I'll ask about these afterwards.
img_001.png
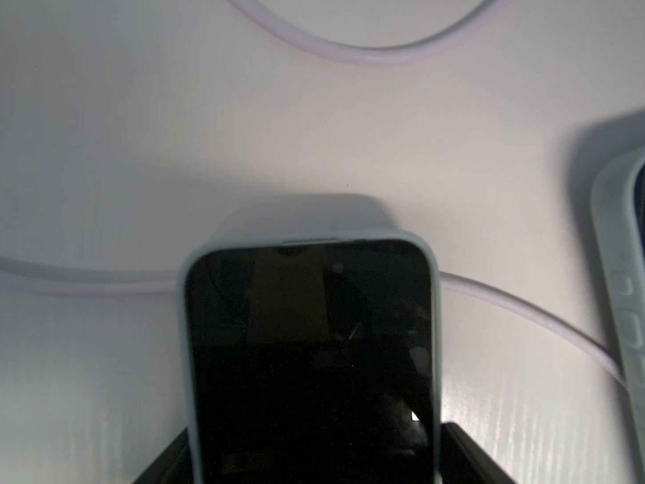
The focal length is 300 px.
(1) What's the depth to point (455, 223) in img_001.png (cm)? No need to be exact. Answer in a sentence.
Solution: The picture puts point (455, 223) in img_001.png at a depth of 10 centimetres.
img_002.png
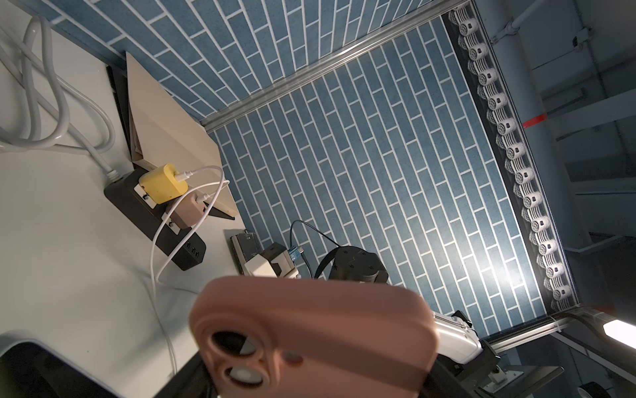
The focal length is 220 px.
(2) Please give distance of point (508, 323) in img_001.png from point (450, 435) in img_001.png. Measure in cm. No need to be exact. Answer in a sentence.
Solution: The distance separating point (508, 323) in img_001.png and point (450, 435) in img_001.png is roughly 4 centimetres.
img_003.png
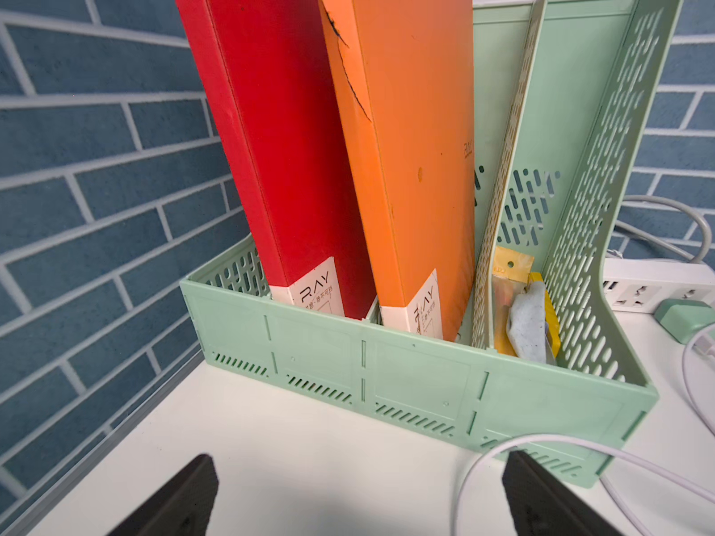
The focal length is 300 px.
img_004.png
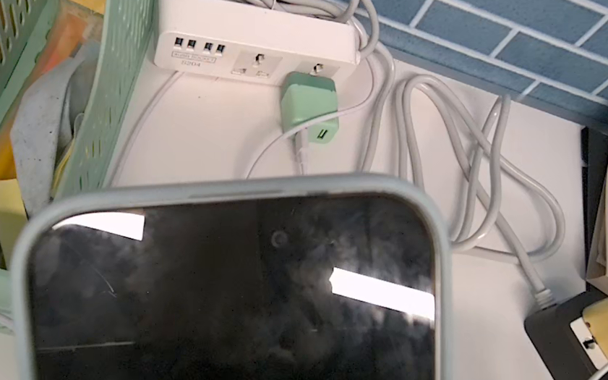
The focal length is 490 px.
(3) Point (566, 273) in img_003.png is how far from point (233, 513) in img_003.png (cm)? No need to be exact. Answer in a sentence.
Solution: The 3D distance between point (233, 513) in img_003.png and point (566, 273) in img_003.png comes to 34 centimetres.
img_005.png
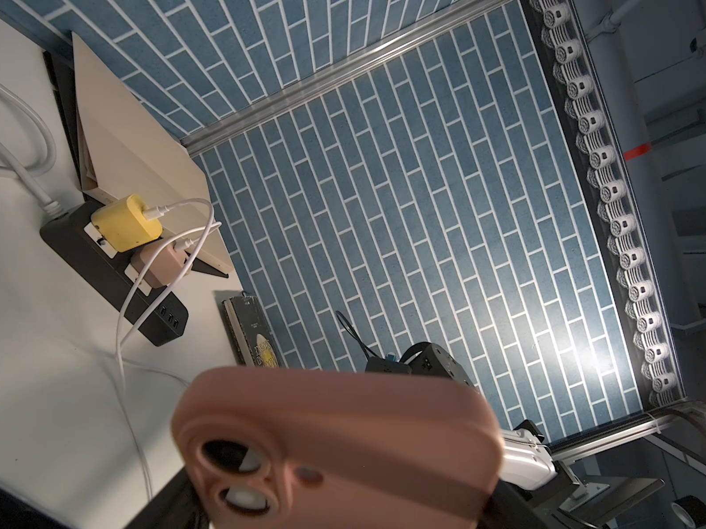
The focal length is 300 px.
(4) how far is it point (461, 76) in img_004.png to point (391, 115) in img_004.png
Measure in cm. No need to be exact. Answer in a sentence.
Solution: As the crow flies, point (461, 76) in img_004.png to point (391, 115) in img_004.png is 13 centimetres.
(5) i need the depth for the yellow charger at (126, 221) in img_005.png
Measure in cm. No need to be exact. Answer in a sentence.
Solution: Looking through the camera, the yellow charger at (126, 221) in img_005.png is about 27 centimetres away.
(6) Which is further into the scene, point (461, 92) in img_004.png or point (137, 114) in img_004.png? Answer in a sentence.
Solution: In terms of distance to the camera, between point (461, 92) in img_004.png and point (137, 114) in img_004.png the larger belongs to point (461, 92) in img_004.png.
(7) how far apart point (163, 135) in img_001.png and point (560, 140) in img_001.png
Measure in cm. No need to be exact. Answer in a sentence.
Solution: As the crow flies, point (163, 135) in img_001.png to point (560, 140) in img_001.png is 13 centimetres.
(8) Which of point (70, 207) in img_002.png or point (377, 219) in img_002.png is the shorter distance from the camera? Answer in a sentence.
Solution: Looking at point (70, 207) in img_002.png and point (377, 219) in img_002.png, the camera sits closer to point (70, 207) in img_002.png.
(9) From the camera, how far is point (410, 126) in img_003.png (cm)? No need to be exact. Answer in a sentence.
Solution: From the lens, point (410, 126) in img_003.png is about 19 centimetres away.
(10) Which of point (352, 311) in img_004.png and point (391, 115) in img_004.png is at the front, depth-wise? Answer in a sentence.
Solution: Between point (352, 311) in img_004.png and point (391, 115) in img_004.png, the one that comes first in depth is point (352, 311) in img_004.png.
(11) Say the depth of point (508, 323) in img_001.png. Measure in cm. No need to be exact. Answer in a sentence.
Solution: Point (508, 323) in img_001.png lies at roughly 10 centimetres from the camera.
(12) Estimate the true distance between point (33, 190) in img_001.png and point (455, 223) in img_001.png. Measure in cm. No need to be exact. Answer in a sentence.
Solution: The Euclidean distance from point (33, 190) in img_001.png to point (455, 223) in img_001.png measures 13 centimetres.
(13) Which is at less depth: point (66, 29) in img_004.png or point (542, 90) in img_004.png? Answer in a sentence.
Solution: Of point (66, 29) in img_004.png and point (542, 90) in img_004.png, the one in front from the camera's view is point (66, 29) in img_004.png.
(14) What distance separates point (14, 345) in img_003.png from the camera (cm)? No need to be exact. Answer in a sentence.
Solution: The distance between the lens and point (14, 345) in img_003.png is 22 centimetres.
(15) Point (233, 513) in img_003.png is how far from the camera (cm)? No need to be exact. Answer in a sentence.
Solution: The distance from the camera to point (233, 513) in img_003.png comes out to 7 centimetres.
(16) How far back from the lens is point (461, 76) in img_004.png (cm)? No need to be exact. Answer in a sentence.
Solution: The estimated depth of point (461, 76) in img_004.png from the camera is 54 centimetres.
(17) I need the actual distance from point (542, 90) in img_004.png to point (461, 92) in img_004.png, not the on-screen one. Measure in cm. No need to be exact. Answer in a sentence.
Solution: The distance from point (542, 90) in img_004.png to point (461, 92) in img_004.png is 11 centimetres.
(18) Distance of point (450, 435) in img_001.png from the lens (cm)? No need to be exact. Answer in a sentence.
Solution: Looking through the camera, point (450, 435) in img_001.png is about 8 centimetres away.
